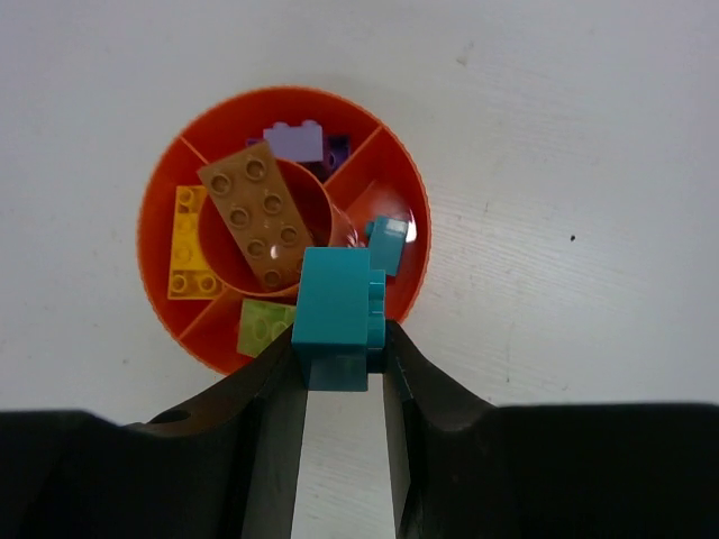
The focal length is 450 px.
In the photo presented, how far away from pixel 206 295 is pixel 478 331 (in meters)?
0.175

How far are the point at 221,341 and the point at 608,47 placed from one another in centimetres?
31.8

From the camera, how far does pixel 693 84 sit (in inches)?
11.64

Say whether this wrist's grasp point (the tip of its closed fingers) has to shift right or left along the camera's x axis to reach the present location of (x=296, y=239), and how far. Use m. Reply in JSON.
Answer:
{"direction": "left", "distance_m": 0.024}

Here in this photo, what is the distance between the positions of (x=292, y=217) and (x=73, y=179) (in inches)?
9.21

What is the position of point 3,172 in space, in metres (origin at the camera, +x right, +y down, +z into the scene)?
(-0.273, -0.076, 0.334)

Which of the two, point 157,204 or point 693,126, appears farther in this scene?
point 693,126

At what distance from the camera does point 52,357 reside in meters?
0.323

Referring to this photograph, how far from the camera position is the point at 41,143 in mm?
333

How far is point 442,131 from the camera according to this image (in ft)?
1.009

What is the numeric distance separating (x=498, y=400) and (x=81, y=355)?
298 millimetres

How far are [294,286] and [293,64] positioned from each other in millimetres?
203

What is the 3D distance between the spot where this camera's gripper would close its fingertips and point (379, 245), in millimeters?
105

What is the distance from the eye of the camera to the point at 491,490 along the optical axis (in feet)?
0.112

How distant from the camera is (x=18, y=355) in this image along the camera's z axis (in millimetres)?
325

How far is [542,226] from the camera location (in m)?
0.298

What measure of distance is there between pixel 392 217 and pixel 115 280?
0.209 metres

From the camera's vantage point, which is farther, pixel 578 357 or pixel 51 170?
pixel 51 170

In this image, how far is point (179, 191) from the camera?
9.55 inches

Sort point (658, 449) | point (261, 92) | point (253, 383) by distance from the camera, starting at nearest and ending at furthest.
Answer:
point (658, 449)
point (253, 383)
point (261, 92)

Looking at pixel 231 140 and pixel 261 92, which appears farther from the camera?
pixel 231 140

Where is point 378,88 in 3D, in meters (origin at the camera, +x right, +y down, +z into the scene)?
(0.011, -0.131, 0.313)

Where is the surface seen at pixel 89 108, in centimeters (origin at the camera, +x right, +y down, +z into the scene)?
(-20.6, -12.4, 33.1)

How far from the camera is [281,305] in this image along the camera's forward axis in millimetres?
235

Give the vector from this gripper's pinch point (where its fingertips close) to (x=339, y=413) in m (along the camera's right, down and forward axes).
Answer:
(-0.010, 0.077, 0.154)

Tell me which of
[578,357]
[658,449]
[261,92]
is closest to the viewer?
[658,449]

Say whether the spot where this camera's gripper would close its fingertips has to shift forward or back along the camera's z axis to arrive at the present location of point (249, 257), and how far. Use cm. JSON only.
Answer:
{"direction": "forward", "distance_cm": 5.2}
